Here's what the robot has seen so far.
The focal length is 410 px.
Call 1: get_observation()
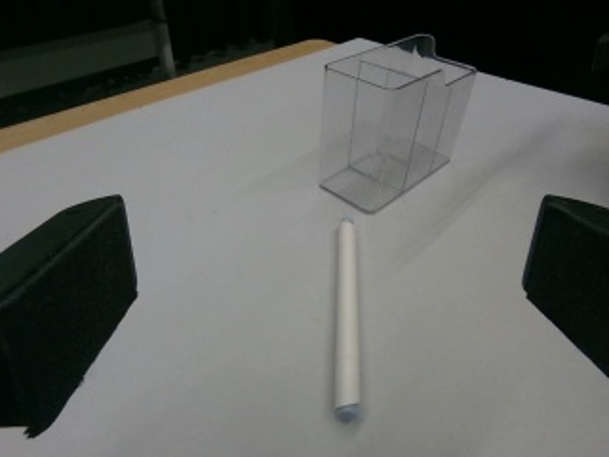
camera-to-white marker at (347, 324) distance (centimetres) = 23.8
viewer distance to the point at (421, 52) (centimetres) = 36.3
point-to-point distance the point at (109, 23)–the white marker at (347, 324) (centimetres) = 204.9
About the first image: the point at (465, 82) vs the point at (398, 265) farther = point at (465, 82)
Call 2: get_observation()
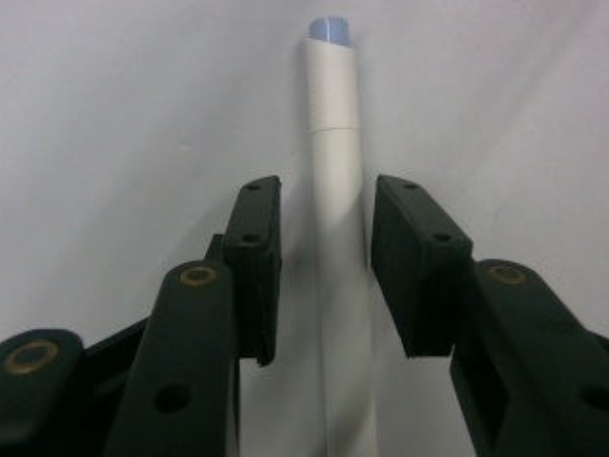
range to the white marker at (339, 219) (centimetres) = 10.4
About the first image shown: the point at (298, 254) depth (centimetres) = 29.6
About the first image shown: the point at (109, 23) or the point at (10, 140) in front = point at (10, 140)
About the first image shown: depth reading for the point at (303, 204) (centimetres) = 34.0
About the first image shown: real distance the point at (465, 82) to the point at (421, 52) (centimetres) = 5.5
